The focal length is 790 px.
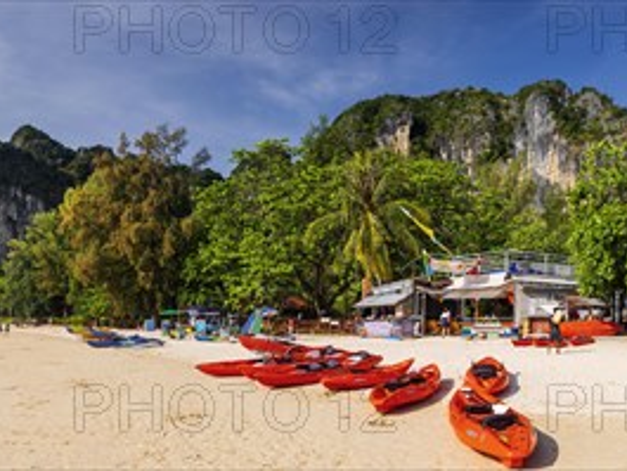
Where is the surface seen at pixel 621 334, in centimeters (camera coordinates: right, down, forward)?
(1029, 333, 2648)

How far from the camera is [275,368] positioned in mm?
18491

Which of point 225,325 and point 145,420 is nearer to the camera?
point 145,420

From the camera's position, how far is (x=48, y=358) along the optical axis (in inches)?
1106

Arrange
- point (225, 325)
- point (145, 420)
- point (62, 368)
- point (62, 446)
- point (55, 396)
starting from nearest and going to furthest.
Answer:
point (62, 446)
point (145, 420)
point (55, 396)
point (62, 368)
point (225, 325)

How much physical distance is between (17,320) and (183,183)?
34.3 metres

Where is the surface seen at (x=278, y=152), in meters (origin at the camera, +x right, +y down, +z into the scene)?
(-2.25, -5.18, 49.17)

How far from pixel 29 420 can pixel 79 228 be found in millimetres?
38732

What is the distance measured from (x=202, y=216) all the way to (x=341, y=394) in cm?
3169

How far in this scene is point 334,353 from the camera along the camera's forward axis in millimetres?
20335

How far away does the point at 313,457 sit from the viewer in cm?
1077

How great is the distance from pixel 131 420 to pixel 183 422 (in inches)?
36.9

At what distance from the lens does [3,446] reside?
1119 centimetres

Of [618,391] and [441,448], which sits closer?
[441,448]

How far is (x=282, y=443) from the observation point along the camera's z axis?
38.3 feet

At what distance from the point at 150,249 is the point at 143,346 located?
13.7m

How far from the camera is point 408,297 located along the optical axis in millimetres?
33922

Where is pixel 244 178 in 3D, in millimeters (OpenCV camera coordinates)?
(-4111, -3378, 46770)

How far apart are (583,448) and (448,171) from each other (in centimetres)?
3410

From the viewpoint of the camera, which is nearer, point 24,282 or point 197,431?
point 197,431

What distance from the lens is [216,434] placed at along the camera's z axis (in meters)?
12.2

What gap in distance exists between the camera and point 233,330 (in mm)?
35493

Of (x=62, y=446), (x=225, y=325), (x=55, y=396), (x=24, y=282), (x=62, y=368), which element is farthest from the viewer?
(x=24, y=282)
